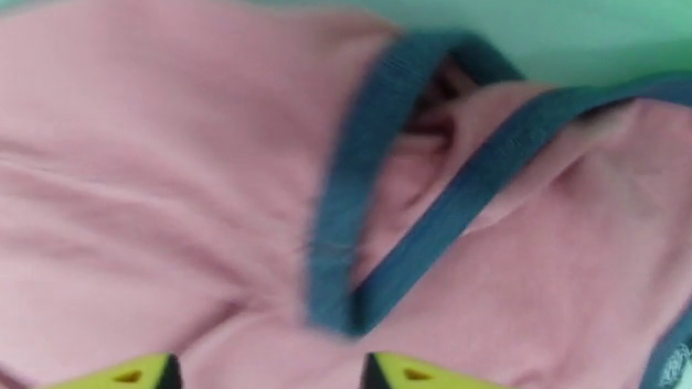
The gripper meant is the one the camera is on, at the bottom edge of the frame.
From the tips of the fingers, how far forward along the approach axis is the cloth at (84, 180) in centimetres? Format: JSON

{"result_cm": 9.8}

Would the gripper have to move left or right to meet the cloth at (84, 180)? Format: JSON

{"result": "left"}

